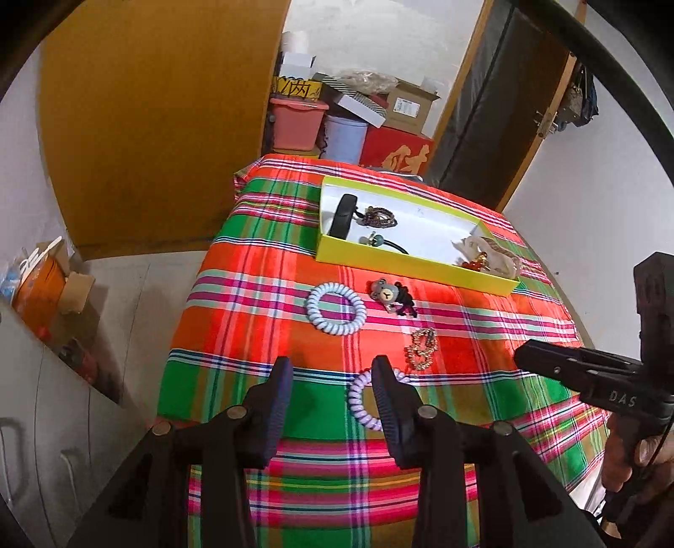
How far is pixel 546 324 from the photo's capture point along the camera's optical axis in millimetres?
301

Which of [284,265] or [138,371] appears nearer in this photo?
[284,265]

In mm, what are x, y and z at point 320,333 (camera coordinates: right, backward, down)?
(-11, -211, 32)

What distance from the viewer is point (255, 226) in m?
0.278

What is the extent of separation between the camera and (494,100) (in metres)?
1.216

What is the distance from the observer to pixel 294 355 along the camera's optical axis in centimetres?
19.2

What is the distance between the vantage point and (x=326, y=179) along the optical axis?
1.114 feet

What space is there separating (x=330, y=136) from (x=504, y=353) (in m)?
1.024

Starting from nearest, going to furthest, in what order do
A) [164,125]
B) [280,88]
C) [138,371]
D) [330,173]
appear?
[330,173], [164,125], [138,371], [280,88]

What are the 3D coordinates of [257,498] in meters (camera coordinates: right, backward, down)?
(-0.048, -0.118, 0.126)

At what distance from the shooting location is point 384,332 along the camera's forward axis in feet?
0.741

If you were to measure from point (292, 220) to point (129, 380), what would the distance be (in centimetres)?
66.9

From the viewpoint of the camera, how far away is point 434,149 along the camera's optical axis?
3.816 ft

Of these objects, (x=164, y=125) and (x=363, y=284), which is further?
(x=164, y=125)

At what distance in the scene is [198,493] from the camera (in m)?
0.109

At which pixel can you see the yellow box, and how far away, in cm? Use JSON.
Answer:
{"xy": [405, 264], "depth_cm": 26.6}

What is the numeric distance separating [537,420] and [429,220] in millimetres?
330

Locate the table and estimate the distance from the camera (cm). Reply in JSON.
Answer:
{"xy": [261, 304], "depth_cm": 21.5}

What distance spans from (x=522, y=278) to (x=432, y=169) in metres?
1.675
